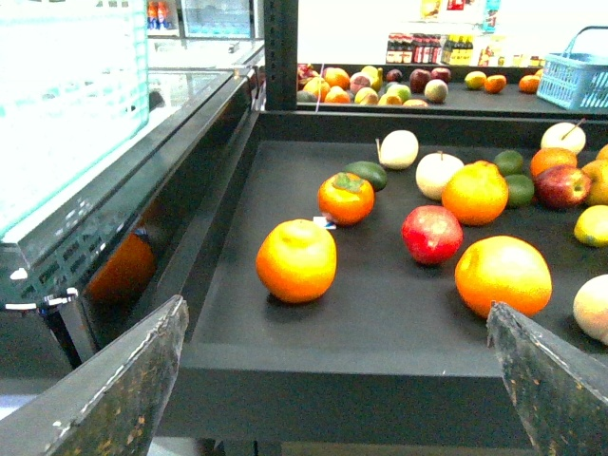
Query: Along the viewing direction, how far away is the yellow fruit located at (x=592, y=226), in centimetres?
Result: 55.6 centimetres
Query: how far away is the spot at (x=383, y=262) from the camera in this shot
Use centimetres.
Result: 52.8 centimetres
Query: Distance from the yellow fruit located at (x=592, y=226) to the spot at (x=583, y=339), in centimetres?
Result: 25.0 centimetres
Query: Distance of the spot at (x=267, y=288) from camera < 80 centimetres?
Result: Yes
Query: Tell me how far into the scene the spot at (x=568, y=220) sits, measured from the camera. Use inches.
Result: 25.0 inches
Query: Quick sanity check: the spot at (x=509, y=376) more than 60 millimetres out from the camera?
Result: Yes
